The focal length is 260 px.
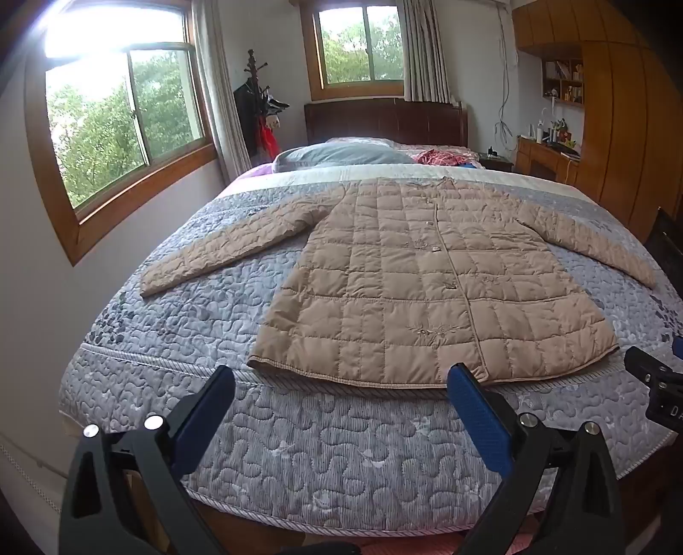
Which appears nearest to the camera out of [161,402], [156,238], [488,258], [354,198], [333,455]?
[333,455]

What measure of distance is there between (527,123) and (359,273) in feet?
11.211

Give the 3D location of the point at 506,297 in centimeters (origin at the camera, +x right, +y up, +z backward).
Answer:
(23.3, -0.9, -31.4)

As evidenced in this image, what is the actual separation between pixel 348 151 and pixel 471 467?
1.241 metres

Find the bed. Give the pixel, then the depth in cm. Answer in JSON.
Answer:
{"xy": [170, 342], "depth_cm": 32.1}

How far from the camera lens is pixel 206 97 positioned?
140.6cm

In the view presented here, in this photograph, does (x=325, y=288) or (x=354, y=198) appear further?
(x=354, y=198)

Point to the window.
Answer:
(123, 124)

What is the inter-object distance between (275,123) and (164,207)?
1.471m

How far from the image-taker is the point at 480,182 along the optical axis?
2.168 ft

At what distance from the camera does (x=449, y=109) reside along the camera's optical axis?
2148 mm

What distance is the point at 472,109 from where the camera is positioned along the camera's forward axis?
2148 mm

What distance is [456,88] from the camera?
2024 millimetres

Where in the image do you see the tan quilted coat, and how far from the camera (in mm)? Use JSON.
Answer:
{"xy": [410, 290], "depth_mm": 340}

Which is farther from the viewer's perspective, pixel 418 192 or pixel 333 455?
pixel 418 192

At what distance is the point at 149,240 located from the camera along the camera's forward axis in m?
1.180

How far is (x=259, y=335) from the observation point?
11.30 inches

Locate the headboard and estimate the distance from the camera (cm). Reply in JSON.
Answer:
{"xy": [384, 122], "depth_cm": 236.3}

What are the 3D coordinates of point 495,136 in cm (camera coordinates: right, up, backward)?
(182.1, 180.4, -228.0)

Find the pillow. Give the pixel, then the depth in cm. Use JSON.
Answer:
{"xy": [341, 155], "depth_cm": 110.8}

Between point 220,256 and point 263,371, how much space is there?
0.277m

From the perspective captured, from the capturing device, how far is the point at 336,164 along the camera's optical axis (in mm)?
1104
